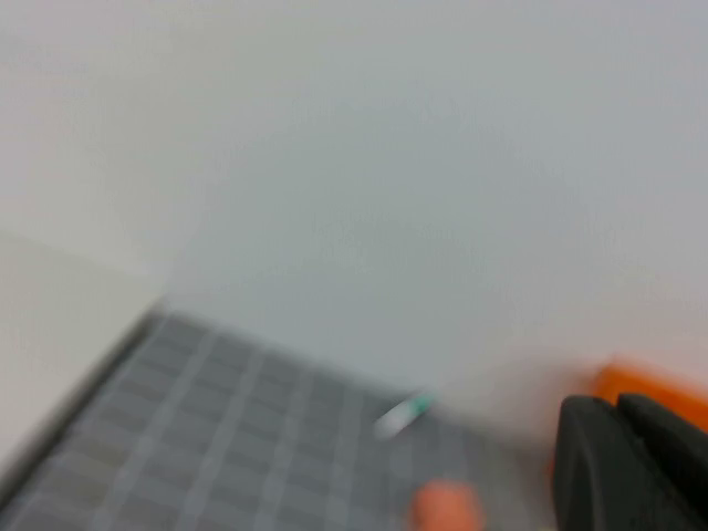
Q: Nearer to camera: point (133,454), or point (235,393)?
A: point (133,454)
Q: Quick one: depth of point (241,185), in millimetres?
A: 601 mm
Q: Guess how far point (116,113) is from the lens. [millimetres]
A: 588 mm
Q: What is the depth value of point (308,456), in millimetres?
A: 537 mm
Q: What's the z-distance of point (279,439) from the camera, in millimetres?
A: 543 mm
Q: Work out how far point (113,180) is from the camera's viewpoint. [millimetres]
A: 616 mm
